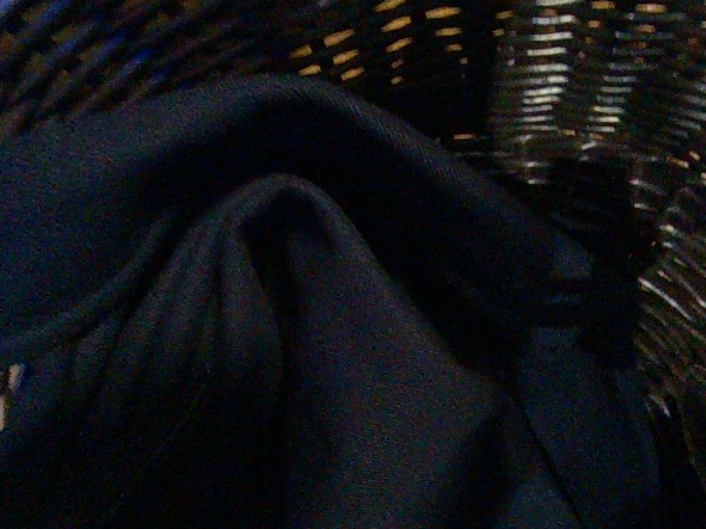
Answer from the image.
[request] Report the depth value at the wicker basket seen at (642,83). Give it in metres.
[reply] Maybe 0.199m.
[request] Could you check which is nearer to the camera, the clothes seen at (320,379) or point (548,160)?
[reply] The clothes seen at (320,379) is nearer the lens.
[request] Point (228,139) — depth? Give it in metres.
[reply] The depth is 0.118m.
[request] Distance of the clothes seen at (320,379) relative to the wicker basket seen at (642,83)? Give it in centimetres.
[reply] roughly 16.4cm
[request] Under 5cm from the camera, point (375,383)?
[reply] no
